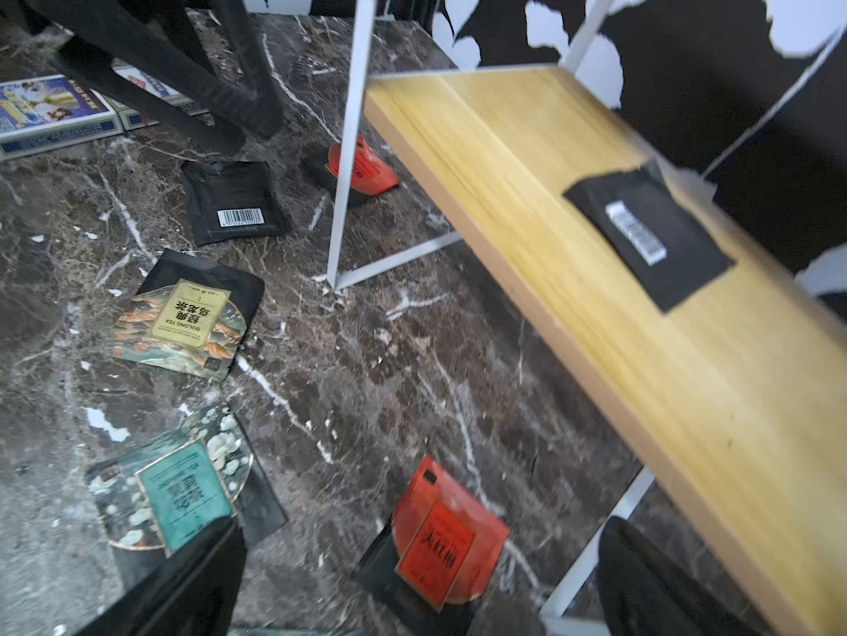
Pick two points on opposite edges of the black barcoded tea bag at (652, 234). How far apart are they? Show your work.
Physical span ≈ 7.6 cm
Edge pixels: (606, 174), (696, 290)
Span in the image = √((696 - 606)² + (290 - 174)²) = 147 px
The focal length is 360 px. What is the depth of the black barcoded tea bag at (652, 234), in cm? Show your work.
Distance = focal length × physical span / span in the image = 360 × 7.6 / 147 = 18.6 cm
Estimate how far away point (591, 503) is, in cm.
29.2
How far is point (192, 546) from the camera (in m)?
0.08
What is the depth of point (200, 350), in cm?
25.4
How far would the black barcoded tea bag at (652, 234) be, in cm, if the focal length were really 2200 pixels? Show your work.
Distance = focal length × physical span / span in the image = 2200 × 7.6 / 147 = 113.7 cm
